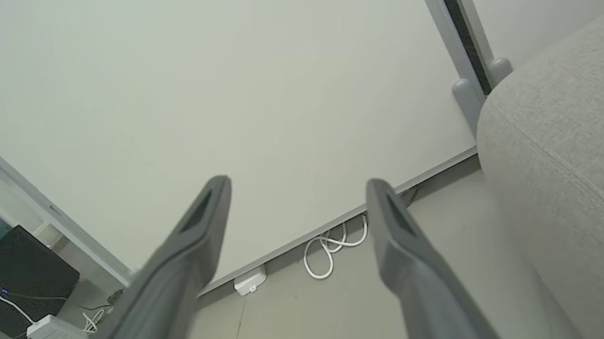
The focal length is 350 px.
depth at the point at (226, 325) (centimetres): 94.9
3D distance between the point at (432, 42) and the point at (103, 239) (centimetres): 94.3
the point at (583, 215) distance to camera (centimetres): 26.2
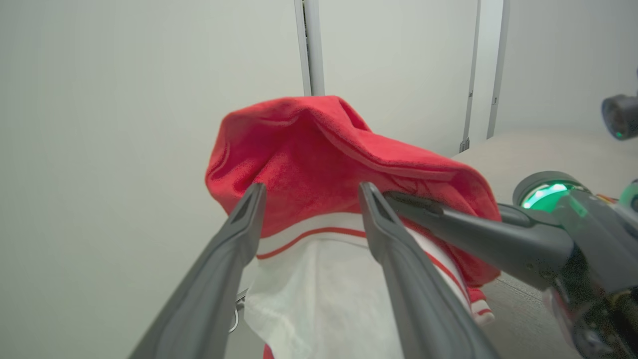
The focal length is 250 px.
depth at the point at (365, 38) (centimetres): 78.5
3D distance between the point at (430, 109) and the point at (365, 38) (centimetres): 53.5
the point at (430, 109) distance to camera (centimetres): 114.0
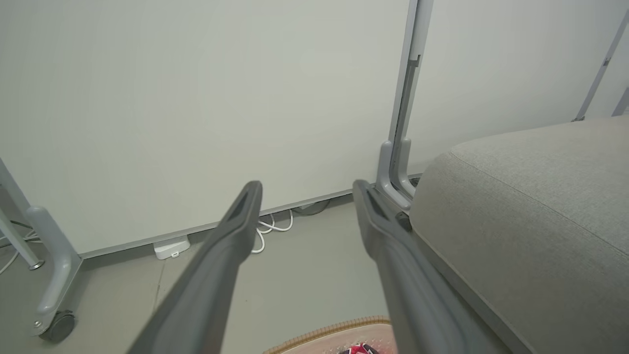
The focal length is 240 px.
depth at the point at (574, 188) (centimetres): 36.0
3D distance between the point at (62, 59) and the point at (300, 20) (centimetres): 48.6
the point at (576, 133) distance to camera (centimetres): 52.8
